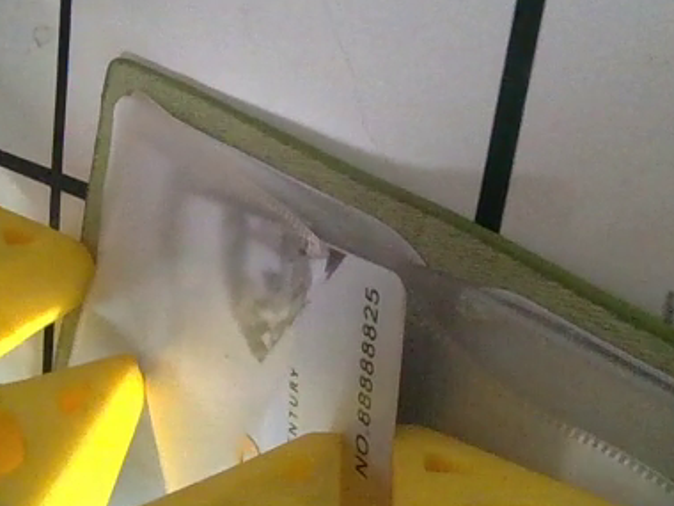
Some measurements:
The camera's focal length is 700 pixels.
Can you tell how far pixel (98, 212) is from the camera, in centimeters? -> 14.3 centimeters
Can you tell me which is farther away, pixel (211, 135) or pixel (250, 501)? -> Pixel (211, 135)
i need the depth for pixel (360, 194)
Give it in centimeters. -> 10.4 centimeters
